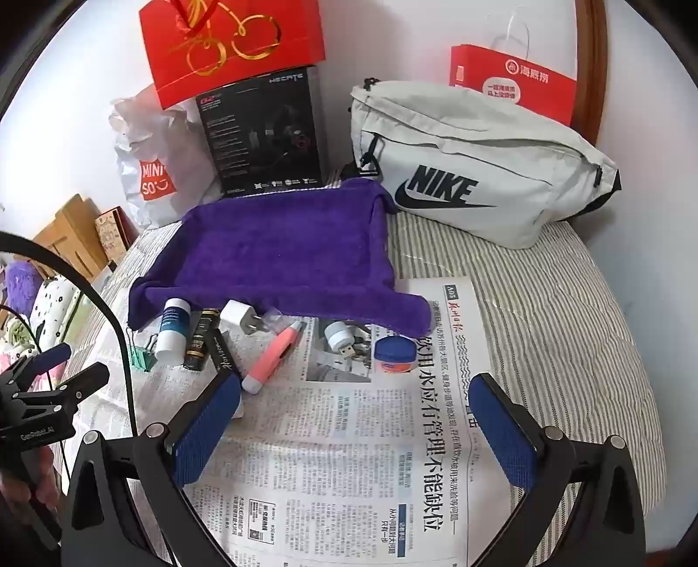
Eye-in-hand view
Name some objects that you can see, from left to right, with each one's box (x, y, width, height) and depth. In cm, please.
newspaper: [66, 278, 445, 289]; 17.9 cm
white plastic bag: [109, 86, 107, 143]; 34.2 cm
green binder clip: [126, 328, 31, 44]; 24.2 cm
purple towel: [128, 179, 303, 159]; 34.2 cm
black tube: [183, 309, 38, 63]; 25.2 cm
black headphone box: [196, 66, 132, 131]; 38.7 cm
white power adapter: [220, 300, 44, 35]; 26.3 cm
pink pen: [242, 321, 61, 73]; 23.7 cm
white power adapter: [324, 321, 32, 38]; 24.2 cm
white Nike bag: [352, 81, 268, 168]; 27.2 cm

